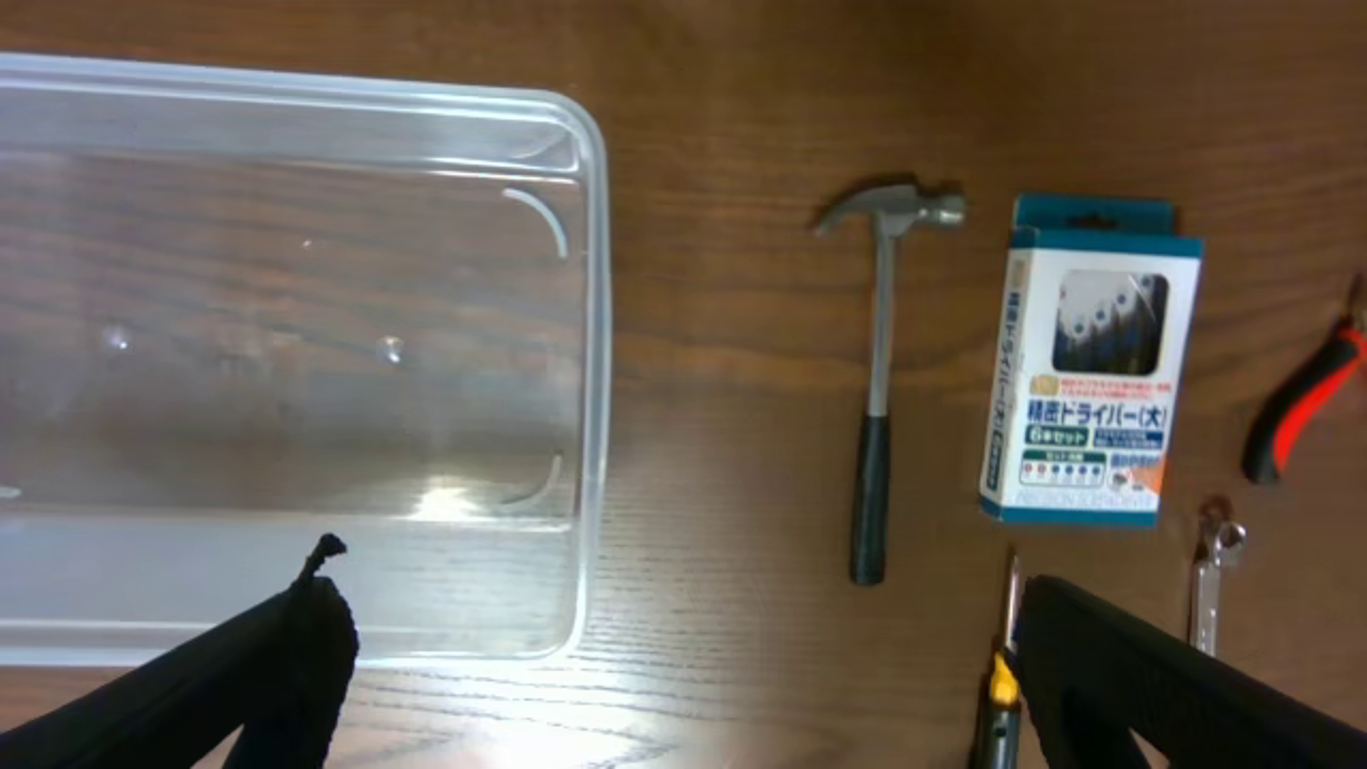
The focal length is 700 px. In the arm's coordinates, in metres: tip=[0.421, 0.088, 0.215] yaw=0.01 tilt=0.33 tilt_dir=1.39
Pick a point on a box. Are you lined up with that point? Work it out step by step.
Box: pixel (1103, 268)
Where the gripper would land: (648, 406)
Gap right in the image ≈ 0.196 m
Gap up in the image ≈ 0.063 m
Image right, in the arm's axes = (cos(yaw), sin(yaw)) = (cos(0.01), sin(0.01)) = (1.000, 0.010)
Image up, in the arm's axes = (-sin(yaw), cos(yaw)) = (-0.010, 1.000)
Move = gap right × image right + gap up × image up = 0.196 × (1.000, 0.010) + 0.063 × (-0.010, 1.000) = (0.195, 0.065) m
Goal = tip + move = (0.421, 0.088) + (0.195, 0.065) = (0.616, 0.153) m
Length of the move = √(0.195² + 0.065²) = 0.206 m
Lined up (within 0.02 m)? 0.206 ≥ 0.02, so no
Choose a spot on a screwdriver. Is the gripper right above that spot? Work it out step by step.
Screwdriver: pixel (998, 708)
Where the gripper would land: (648, 406)
Gap right in the image ≈ 0.172 m
Gap up in the image ≈ -0.149 m
Image right, in the arm's axes = (cos(yaw), sin(yaw)) = (cos(0.01), sin(0.01)) = (1.000, 0.010)
Image up, in the arm's axes = (-sin(yaw), cos(yaw)) = (-0.010, 1.000)
Move = gap right × image right + gap up × image up = 0.172 × (1.000, 0.010) + (-0.149) × (-0.010, 1.000) = (0.173, -0.147) m
Goal = tip + move = (0.421, 0.088) + (0.173, -0.147) = (0.594, -0.059) m
Length of the move = √(0.173² + (-0.147)²) = 0.227 m
Lined up (within 0.02 m)? 0.227 ≥ 0.02, so no
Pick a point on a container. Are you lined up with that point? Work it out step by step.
Container: pixel (306, 310)
Where the gripper would land: (648, 406)
Gap right in the image ≈ -0.152 m
Gap up in the image ≈ 0.044 m
Image right, in the arm's axes = (cos(yaw), sin(yaw)) = (cos(0.01), sin(0.01)) = (1.000, 0.010)
Image up, in the arm's axes = (-sin(yaw), cos(yaw)) = (-0.010, 1.000)
Move = gap right × image right + gap up × image up = -0.152 × (1.000, 0.010) + 0.044 × (-0.010, 1.000) = (-0.152, 0.042) m
Goal = tip + move = (0.421, 0.088) + (-0.152, 0.042) = (0.269, 0.130) m
Length of the move = √((-0.152)² + 0.042²) = 0.158 m
Lined up (within 0.02 m)? 0.158 ≥ 0.02, so no
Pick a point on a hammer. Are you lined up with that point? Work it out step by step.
Hammer: pixel (900, 206)
Where the gripper would land: (648, 406)
Gap right in the image ≈ 0.108 m
Gap up in the image ≈ 0.089 m
Image right, in the arm's axes = (cos(yaw), sin(yaw)) = (cos(0.01), sin(0.01)) = (1.000, 0.010)
Image up, in the arm's axes = (-sin(yaw), cos(yaw)) = (-0.010, 1.000)
Move = gap right × image right + gap up × image up = 0.108 × (1.000, 0.010) + 0.089 × (-0.010, 1.000) = (0.107, 0.090) m
Goal = tip + move = (0.421, 0.088) + (0.107, 0.090) = (0.528, 0.178) m
Length of the move = √(0.107² + 0.090²) = 0.140 m
Lined up (within 0.02 m)? 0.140 ≥ 0.02, so no
